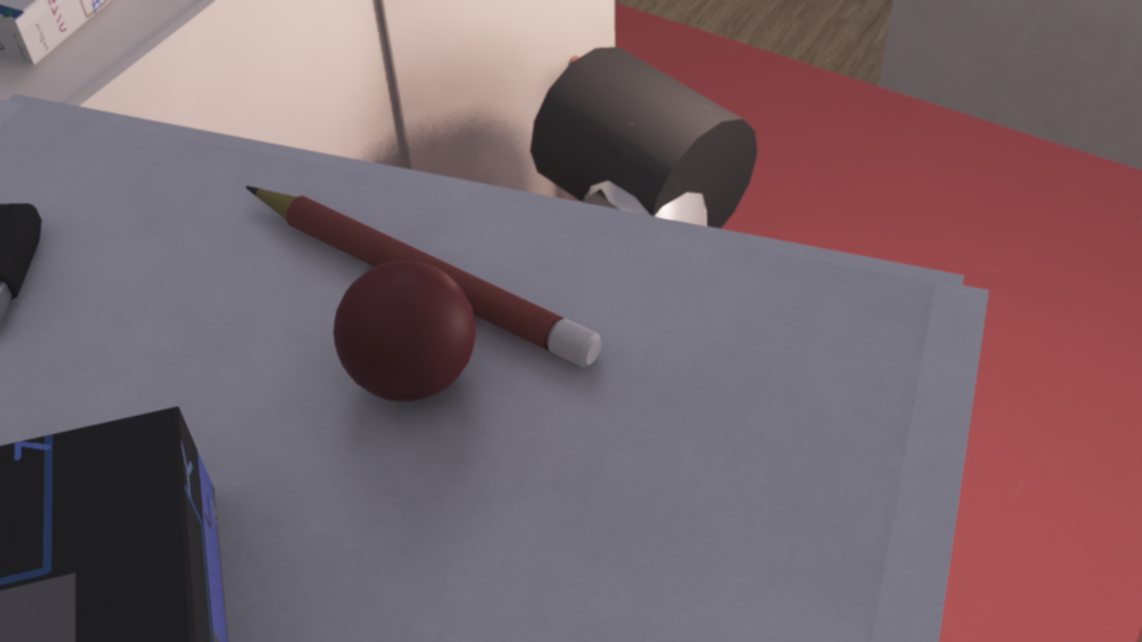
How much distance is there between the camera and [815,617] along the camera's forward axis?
0.222 meters

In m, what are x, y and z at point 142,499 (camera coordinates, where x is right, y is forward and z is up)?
(-0.070, 0.210, -0.029)

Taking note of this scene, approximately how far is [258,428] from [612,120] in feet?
1.558

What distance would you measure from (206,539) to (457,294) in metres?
0.064

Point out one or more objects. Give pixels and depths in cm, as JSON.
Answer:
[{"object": "pen", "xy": [476, 289], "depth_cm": 26.7}]

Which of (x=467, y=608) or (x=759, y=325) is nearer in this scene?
(x=467, y=608)

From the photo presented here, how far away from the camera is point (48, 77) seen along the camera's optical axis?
0.627 metres

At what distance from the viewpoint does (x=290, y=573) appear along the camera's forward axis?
0.759 feet

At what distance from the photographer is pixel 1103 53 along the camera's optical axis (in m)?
2.159

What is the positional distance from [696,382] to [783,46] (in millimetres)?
2538

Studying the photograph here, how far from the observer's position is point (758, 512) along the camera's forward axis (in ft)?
0.776

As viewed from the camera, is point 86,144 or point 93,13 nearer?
point 86,144

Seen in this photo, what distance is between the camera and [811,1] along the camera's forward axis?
279.5 cm

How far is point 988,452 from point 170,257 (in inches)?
31.23

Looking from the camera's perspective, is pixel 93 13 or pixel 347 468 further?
pixel 93 13

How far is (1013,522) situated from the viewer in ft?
3.016

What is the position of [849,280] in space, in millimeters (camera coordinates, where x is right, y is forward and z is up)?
(60, 275, 9)

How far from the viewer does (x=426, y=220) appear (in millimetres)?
292
